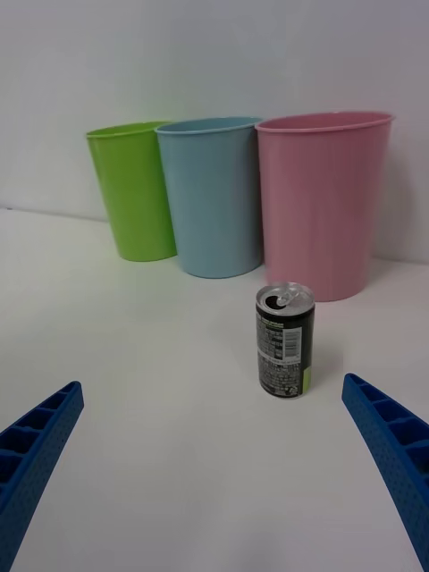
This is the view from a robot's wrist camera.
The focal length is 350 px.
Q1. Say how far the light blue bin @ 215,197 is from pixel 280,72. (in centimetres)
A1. 21.2

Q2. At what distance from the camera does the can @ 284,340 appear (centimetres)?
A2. 30.5

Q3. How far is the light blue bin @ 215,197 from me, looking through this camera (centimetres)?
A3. 49.3

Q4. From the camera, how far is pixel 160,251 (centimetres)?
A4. 63.6

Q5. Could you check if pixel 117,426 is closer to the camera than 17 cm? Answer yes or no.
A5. no

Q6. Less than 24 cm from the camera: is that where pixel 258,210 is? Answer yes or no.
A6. no

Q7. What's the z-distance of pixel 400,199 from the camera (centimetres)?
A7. 50.2

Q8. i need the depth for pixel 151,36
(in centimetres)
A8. 57.8

